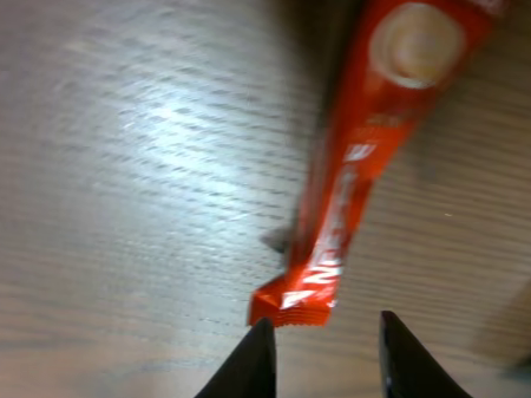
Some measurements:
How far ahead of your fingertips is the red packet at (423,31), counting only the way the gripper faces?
About 0.014 m along the axis.
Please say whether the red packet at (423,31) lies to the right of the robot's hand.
Yes
